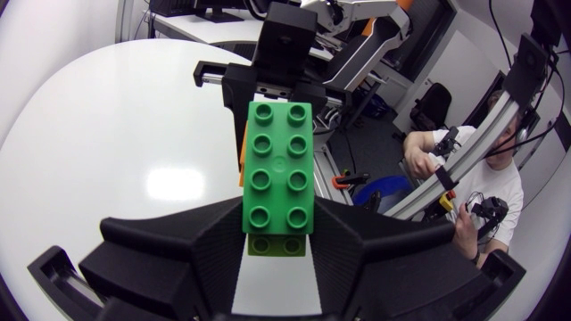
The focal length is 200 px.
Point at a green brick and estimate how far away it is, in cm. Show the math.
Position in the image: (278, 164)
Edge pixels: (277, 234), (280, 103)
Apparent size = sqrt((280 - 277)^2 + (234 - 103)^2) = 131 px
True size: about 6.4 cm
Distance = focal length * true size / apparent size = 200 * 6.4 / 131 = 9.8 cm
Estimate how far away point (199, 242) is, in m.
0.04
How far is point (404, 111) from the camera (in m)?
2.78
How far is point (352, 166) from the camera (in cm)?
172.2
